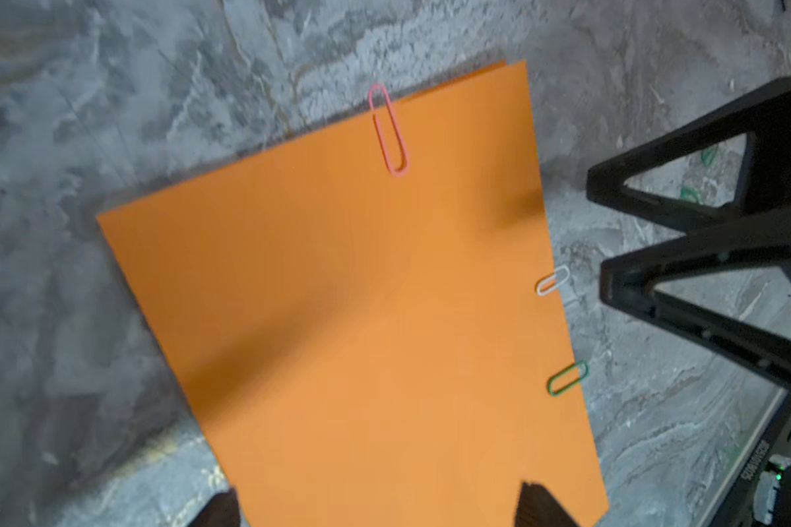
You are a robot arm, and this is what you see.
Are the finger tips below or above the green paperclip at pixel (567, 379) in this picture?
below
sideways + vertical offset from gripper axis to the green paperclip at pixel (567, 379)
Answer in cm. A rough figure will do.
right: 9, then down: 6
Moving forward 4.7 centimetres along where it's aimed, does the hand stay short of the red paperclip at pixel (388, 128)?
yes
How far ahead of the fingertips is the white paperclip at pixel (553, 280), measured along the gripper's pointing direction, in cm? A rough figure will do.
11
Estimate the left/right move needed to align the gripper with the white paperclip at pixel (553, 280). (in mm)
right: 78
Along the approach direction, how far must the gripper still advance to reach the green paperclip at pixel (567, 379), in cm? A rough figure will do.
10
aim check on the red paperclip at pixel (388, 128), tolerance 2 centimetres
no
